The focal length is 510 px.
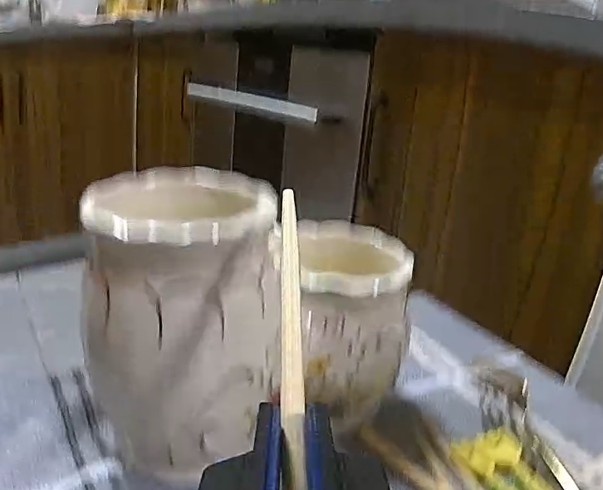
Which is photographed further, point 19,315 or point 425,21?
point 19,315

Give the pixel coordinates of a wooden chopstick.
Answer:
(291, 318)

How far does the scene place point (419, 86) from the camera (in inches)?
25.02

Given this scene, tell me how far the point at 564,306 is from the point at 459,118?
254mm

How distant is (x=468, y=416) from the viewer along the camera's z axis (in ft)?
0.957

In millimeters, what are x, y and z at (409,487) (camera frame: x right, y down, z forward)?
(56, 122, 235)

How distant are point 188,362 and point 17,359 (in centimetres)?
112.1

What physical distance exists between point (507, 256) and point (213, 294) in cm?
46.5

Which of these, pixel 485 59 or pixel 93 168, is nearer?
pixel 485 59

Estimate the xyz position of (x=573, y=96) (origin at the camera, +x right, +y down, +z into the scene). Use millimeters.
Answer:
(281, -160, 463)

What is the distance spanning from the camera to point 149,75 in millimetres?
1419

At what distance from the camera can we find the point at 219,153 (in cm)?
111.0

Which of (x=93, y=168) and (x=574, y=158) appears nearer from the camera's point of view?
(x=574, y=158)

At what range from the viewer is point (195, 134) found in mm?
1200

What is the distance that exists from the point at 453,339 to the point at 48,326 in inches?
45.98

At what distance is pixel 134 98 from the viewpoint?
1.535m

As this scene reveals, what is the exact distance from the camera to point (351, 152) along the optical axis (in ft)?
2.504

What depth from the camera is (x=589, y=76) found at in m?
0.443
